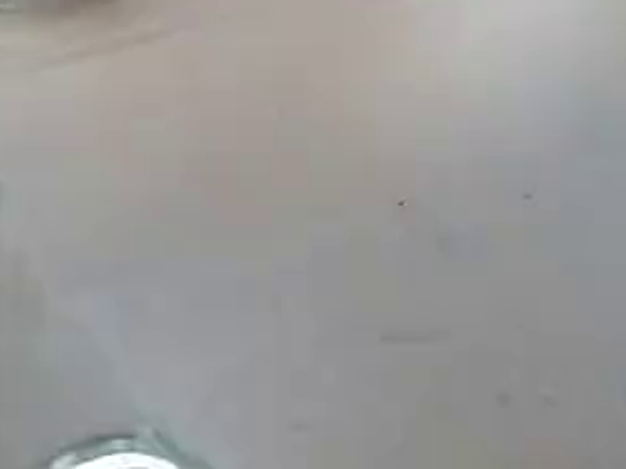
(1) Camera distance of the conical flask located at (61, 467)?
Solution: Approx. 27.1 centimeters.
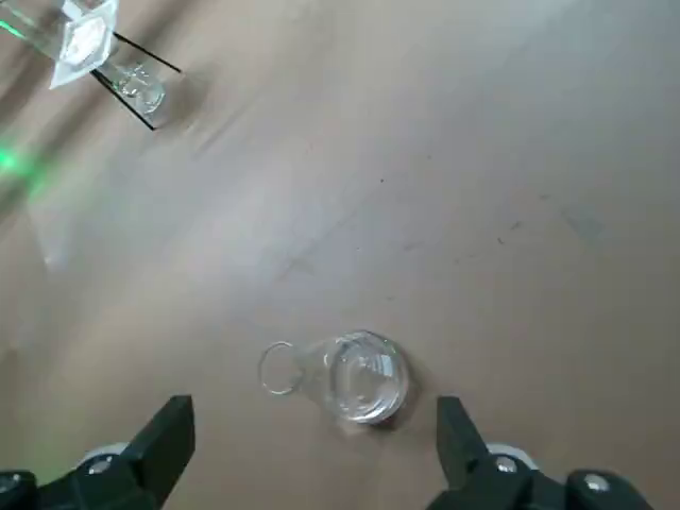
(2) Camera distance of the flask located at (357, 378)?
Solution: Approx. 40.0 centimeters.
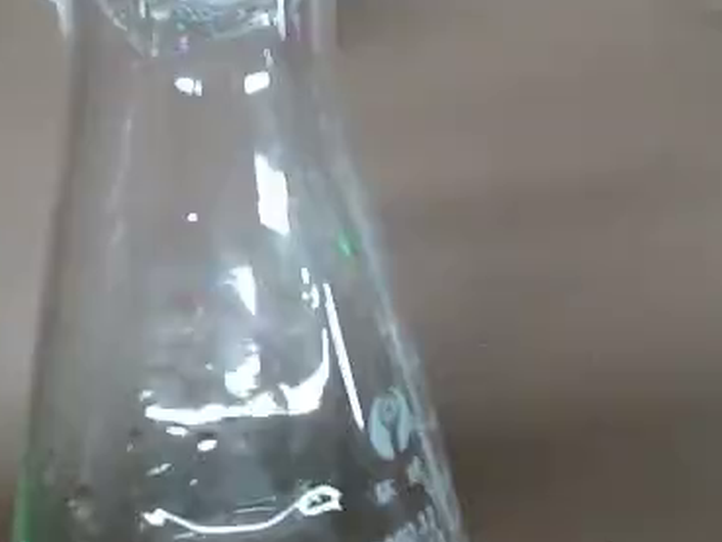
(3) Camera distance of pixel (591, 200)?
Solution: Approx. 46.5 centimeters.
